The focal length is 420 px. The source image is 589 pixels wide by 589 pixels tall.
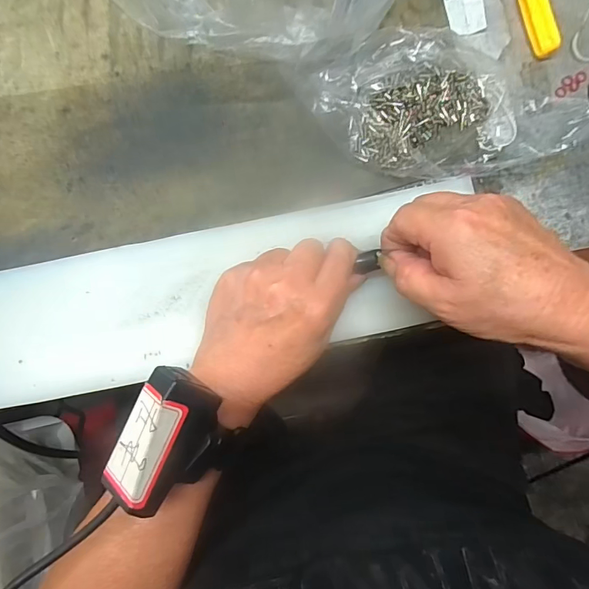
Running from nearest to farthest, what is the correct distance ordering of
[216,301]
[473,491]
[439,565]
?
[439,565] < [216,301] < [473,491]

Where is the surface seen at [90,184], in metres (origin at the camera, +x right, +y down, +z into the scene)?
(-0.148, -0.078, 0.295)

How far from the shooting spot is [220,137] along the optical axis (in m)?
0.31

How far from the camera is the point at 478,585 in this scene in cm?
18.4

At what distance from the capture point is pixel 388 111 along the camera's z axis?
1.023ft

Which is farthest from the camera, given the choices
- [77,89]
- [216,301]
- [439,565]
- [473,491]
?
[77,89]

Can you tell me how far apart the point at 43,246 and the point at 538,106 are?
14.49 inches

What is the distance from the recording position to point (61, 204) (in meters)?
0.29

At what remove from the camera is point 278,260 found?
0.24 meters

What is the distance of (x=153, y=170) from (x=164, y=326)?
0.377 feet

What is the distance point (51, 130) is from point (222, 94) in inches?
5.03

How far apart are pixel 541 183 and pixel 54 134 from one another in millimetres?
352

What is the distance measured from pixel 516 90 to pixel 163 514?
0.37m

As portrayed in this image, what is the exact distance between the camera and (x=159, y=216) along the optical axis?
0.976 feet

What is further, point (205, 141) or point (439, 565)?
point (205, 141)

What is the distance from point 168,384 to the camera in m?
0.19

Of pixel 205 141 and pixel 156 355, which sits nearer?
pixel 156 355

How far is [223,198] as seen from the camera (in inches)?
11.91

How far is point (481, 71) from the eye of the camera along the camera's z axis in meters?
0.33

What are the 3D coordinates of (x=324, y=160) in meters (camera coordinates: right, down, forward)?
(0.019, -0.094, 0.314)

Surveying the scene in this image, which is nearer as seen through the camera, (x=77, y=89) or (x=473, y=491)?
(x=473, y=491)

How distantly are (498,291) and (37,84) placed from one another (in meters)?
0.34

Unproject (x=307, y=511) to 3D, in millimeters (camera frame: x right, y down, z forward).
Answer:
(7, 134, 248)
